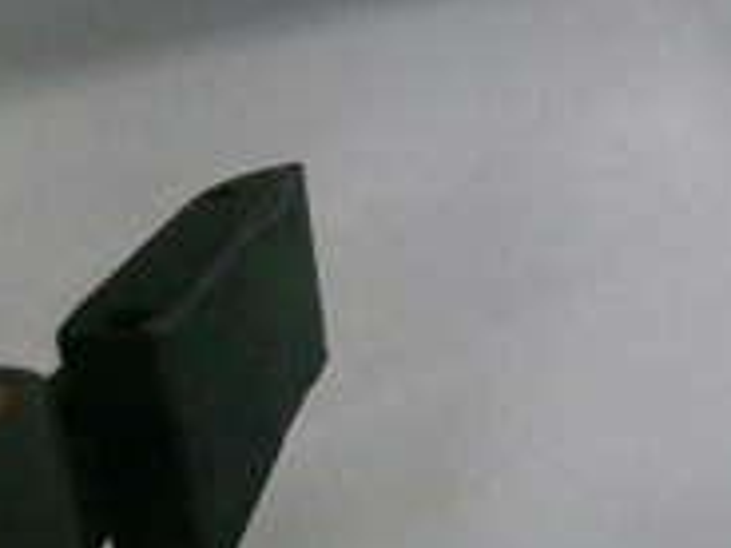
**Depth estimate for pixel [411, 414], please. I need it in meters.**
Pixel [411, 414] sits about 0.169 meters away.

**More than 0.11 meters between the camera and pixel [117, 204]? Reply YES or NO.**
YES

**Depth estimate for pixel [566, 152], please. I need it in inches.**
7.8 inches, roughly.

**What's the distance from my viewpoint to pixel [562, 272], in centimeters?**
18.7 centimeters from the camera.

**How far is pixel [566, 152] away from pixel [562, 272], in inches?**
I get 1.2 inches.

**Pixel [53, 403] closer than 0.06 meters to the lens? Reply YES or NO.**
NO

